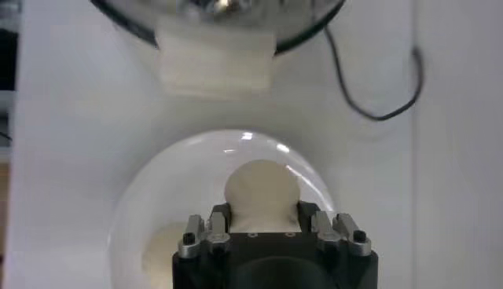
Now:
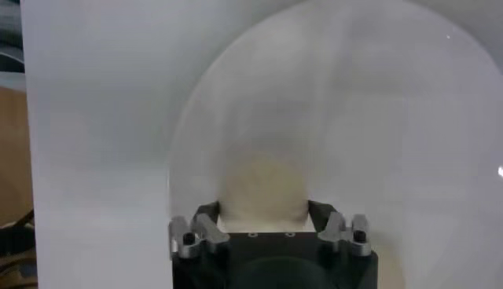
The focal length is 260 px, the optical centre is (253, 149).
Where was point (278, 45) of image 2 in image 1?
[180, 158]
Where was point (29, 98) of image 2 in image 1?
[10, 193]
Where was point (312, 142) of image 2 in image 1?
[206, 214]
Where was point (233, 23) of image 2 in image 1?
[155, 142]
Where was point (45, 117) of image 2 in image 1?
[21, 205]
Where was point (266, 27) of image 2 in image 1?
[171, 149]
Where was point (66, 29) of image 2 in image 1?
[43, 148]
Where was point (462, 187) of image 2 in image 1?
hidden
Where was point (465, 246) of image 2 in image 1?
hidden
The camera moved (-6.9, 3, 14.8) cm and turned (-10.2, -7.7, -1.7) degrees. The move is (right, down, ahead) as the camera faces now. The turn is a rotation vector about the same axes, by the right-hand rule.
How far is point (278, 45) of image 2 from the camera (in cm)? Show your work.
Match in image 1: (180, 158)
Lens distortion: small
Without the rotation = (180, 158) rotated by (10.2, 7.7, 1.7) degrees = (217, 110)
Shift in y = 110 − 45 = 65 px
Pixels from centre = 110 − 149 = -39 px
Depth = (focal length × move down − pixels from centre × move ahead) / shift = (260 × 3 − (-39) × 14.8) / 65 = (780 − (-577.2)) / 65 = 1357.2 / 65 = 20.9 cm
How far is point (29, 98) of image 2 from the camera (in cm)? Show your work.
Match in image 1: (10, 193)
Lens distortion: small
Without the rotation = (10, 193) rotated by (10.2, 7.7, 1.7) degrees = (70, 138)
Shift in x = 70 − 29 = 41 px
Pixels from centre = 70 − 253 = -183 px
Depth = (focal length × move right − pixels from centre × move ahead) / shift = (260 × (-6.9) − (-183) × 14.8) / 41 = (-1794 − (-2708.4)) / 41 = 914.4 / 41 = 22.3 cm
